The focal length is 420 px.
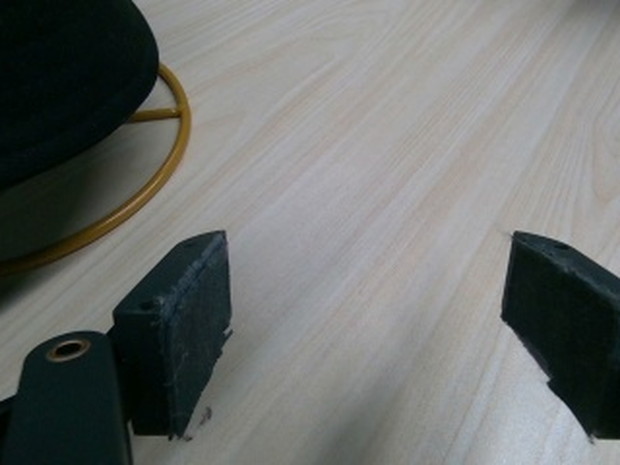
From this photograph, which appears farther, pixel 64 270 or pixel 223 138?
pixel 223 138

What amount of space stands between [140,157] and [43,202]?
0.04m

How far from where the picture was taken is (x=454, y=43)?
0.865 ft

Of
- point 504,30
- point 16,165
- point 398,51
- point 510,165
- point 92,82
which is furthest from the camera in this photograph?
point 504,30

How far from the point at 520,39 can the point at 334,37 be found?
124mm

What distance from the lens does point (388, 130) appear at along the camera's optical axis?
212mm

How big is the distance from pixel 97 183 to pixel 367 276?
12.2 centimetres

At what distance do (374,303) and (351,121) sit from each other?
0.337 ft

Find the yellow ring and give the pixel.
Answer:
(117, 194)

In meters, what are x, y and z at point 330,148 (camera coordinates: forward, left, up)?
(0.203, -0.010, 0.041)

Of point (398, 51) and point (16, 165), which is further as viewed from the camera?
point (398, 51)

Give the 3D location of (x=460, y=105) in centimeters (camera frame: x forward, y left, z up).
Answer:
(22.6, -8.3, 7.0)

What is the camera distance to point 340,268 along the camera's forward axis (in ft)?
0.54

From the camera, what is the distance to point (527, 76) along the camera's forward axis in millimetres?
245

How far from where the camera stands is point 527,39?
27.0cm

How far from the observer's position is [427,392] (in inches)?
5.40

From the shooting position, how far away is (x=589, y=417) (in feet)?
0.23

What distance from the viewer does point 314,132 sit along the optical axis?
20.9 cm
